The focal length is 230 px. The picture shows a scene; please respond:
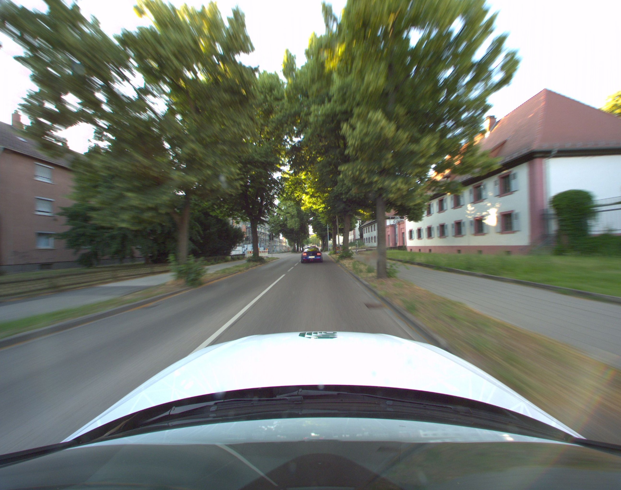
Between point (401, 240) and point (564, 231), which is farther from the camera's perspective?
point (401, 240)

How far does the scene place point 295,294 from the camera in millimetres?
7442

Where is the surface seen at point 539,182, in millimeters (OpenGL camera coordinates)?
(15137, 4092, -15641)

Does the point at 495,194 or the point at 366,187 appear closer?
the point at 366,187

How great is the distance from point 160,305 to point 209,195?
4.81 metres

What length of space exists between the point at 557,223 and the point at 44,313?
926 inches

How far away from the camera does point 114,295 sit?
26.9 ft

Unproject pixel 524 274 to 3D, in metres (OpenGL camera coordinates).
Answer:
(7.55, -1.09, -8.36)

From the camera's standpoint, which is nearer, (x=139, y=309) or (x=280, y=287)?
(x=139, y=309)

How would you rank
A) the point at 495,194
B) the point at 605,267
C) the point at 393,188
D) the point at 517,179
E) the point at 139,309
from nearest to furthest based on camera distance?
the point at 139,309, the point at 393,188, the point at 605,267, the point at 517,179, the point at 495,194

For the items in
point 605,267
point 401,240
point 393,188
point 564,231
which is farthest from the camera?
point 401,240

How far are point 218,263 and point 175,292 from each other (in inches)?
559

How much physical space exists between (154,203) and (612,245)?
817 inches

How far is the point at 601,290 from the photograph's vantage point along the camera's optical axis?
5.53m

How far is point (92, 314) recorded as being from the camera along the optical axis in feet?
18.6

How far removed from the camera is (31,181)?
18392 millimetres

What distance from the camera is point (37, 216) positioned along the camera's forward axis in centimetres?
1874

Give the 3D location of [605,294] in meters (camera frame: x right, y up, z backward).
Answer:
(6.60, -1.13, -5.28)

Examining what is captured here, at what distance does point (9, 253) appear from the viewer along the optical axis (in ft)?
55.7

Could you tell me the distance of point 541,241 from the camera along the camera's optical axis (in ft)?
51.0

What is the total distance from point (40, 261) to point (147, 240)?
29.2ft

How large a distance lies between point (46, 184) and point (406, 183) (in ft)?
92.0

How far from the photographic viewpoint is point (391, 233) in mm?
46669
